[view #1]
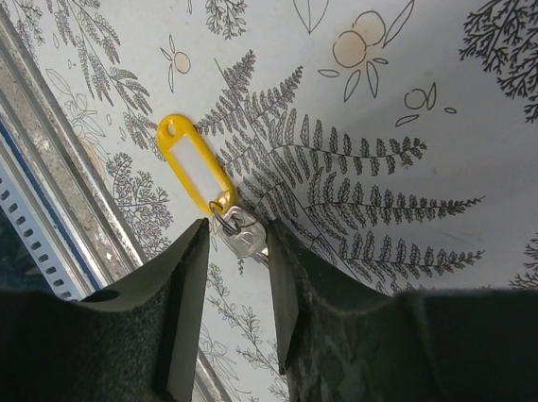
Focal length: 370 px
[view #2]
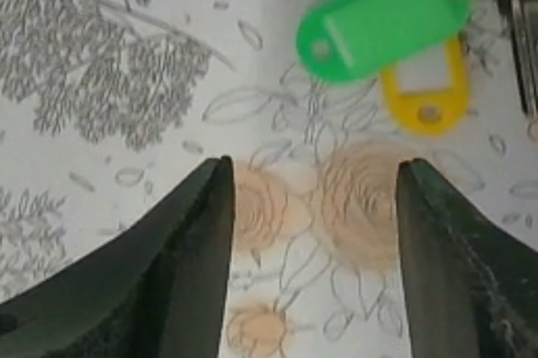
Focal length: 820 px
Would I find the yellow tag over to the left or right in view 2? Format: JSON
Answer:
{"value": "right"}
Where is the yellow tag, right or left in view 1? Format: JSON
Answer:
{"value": "left"}
